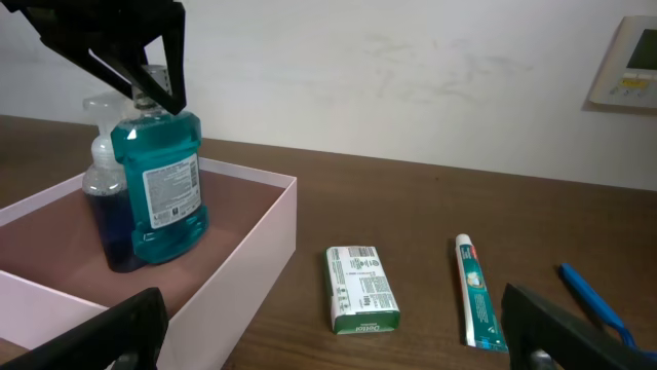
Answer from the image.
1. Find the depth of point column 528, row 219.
47.3 centimetres
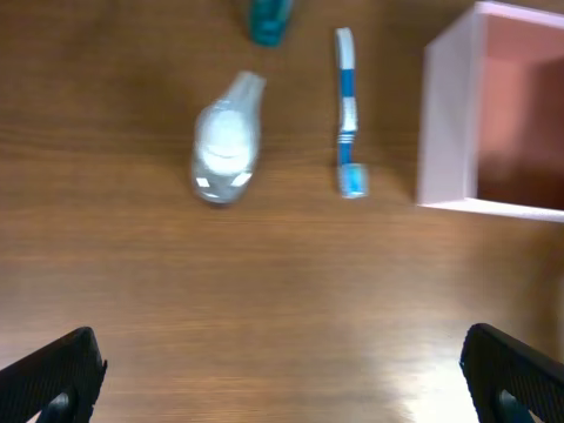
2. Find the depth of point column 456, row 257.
43.5 centimetres
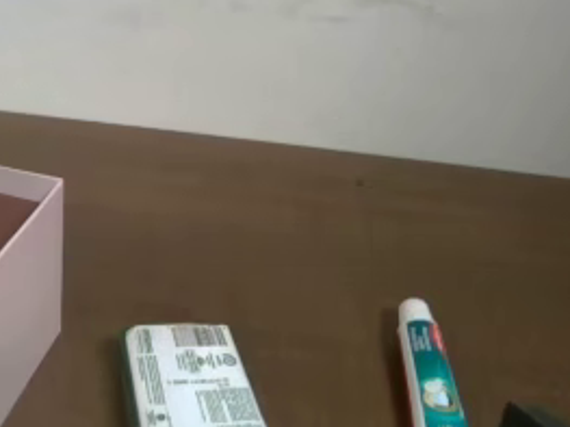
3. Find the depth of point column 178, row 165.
56.7 centimetres
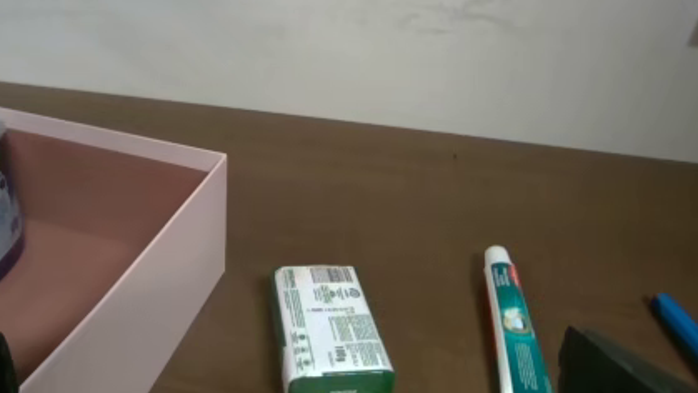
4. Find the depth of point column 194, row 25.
57.8 centimetres
